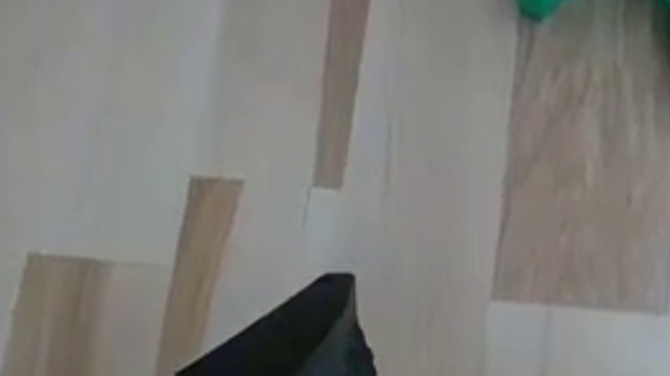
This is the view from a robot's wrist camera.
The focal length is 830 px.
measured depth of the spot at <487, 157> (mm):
223
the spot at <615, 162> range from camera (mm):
214
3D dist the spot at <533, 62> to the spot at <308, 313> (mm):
152
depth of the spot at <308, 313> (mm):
94
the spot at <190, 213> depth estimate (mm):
240
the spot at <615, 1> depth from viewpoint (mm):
224
